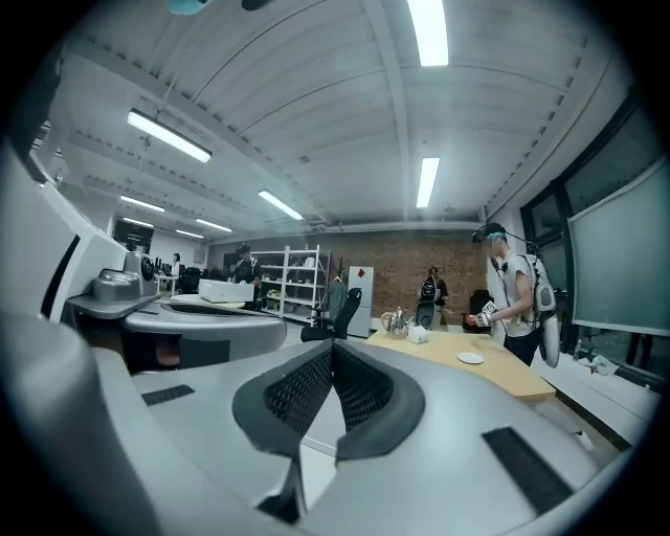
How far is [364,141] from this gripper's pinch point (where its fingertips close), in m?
2.24

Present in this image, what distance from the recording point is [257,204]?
3.59 m

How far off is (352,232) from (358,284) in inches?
59.12

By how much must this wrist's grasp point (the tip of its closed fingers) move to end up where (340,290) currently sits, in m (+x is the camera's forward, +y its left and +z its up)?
(3.277, -0.120, -0.527)

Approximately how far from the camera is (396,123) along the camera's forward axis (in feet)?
4.31

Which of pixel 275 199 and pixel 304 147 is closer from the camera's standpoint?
pixel 304 147

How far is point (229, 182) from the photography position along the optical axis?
257.8 cm

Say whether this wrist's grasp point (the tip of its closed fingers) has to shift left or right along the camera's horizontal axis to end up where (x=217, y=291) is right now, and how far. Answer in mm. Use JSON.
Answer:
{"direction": "left", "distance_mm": 1444}

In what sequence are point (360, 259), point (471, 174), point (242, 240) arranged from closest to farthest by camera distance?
1. point (471, 174)
2. point (360, 259)
3. point (242, 240)

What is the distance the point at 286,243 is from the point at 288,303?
188.6cm

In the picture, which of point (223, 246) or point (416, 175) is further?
point (223, 246)

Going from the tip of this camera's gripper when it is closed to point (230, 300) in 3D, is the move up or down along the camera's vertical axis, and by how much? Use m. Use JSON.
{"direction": "down", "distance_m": 0.434}

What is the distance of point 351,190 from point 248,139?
74.58 inches

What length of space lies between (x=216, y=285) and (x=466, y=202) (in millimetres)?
4450

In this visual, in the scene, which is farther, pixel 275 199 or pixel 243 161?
pixel 275 199

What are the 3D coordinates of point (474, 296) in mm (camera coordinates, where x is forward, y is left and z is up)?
(2637, -2899, -691)

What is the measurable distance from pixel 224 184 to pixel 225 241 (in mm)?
3155

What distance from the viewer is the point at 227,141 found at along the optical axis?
143.5 centimetres

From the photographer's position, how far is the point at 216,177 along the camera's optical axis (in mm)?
2363

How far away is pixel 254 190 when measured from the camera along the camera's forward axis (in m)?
2.90

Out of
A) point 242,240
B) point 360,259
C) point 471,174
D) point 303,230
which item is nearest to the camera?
point 471,174

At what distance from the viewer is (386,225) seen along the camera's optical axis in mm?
3402

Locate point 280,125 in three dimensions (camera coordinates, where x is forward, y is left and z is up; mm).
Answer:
(1441, 647, 1618)

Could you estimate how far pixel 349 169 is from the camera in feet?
7.28

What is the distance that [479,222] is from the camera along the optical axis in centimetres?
262.0

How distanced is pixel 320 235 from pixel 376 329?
9.499 feet

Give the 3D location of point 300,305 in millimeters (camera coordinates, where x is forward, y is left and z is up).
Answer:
(4286, 964, -1160)
